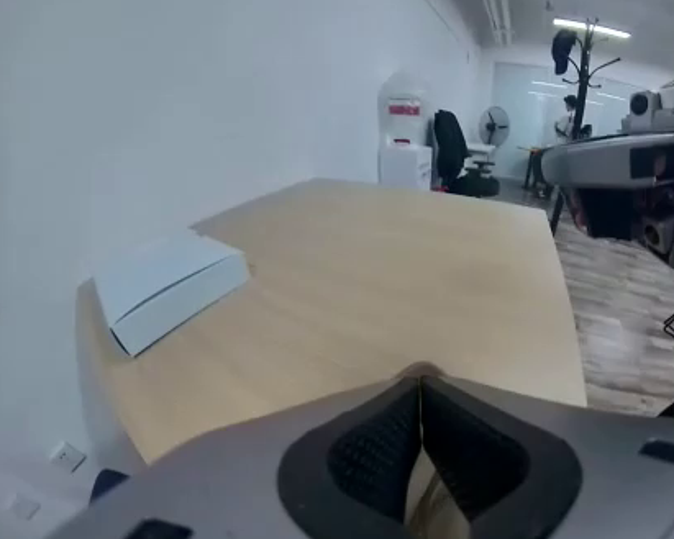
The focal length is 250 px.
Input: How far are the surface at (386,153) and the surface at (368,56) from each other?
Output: 0.599 meters
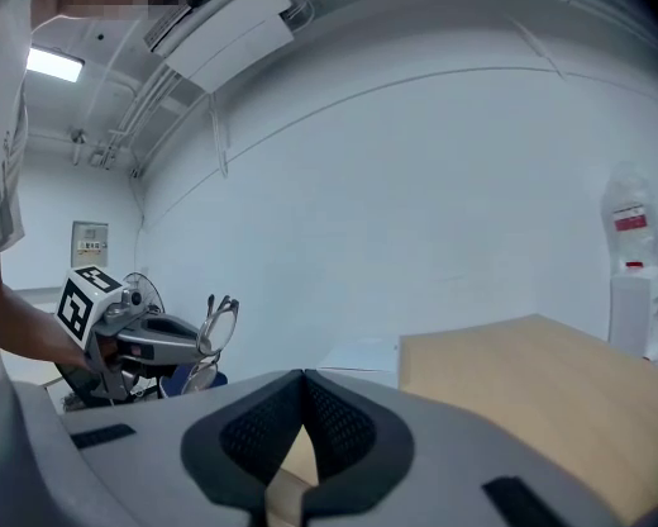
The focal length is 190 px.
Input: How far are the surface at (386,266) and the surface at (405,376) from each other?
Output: 0.509 meters
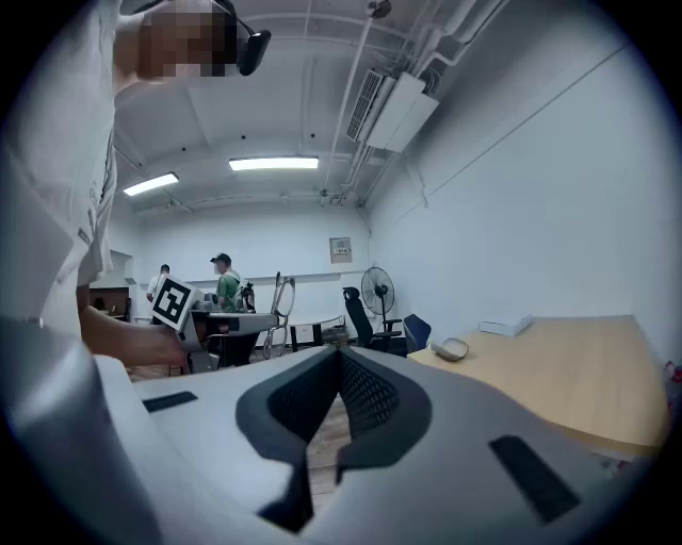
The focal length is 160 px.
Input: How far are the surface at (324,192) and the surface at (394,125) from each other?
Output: 1.580 meters
